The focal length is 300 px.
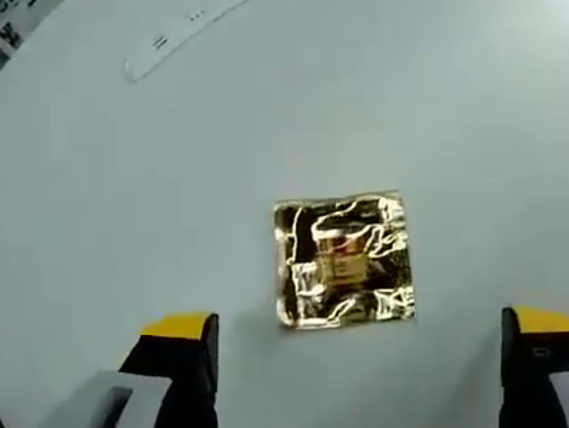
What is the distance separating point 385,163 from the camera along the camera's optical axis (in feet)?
0.491

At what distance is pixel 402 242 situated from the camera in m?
0.135

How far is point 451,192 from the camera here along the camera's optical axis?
0.447 feet

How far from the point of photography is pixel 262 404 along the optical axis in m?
0.129

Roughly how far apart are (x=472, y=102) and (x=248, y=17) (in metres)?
0.190

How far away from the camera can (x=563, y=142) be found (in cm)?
12.4

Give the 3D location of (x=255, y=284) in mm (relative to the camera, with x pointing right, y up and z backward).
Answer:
(-15, -35, -148)

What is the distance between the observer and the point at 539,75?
14.0 centimetres

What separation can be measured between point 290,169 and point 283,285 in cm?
6.1

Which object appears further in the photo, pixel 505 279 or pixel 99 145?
pixel 99 145

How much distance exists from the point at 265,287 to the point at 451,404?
0.351 feet

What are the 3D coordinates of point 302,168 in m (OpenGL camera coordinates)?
(0.009, 0.024, -0.160)

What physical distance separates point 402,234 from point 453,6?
0.198 m

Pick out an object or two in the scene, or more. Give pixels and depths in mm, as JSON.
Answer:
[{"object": "gold foil sachet", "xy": [343, 262], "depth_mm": 139}]

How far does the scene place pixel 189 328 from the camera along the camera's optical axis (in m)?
0.096

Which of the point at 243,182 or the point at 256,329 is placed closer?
the point at 256,329

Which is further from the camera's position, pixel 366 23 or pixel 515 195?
pixel 366 23

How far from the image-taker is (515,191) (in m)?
0.127
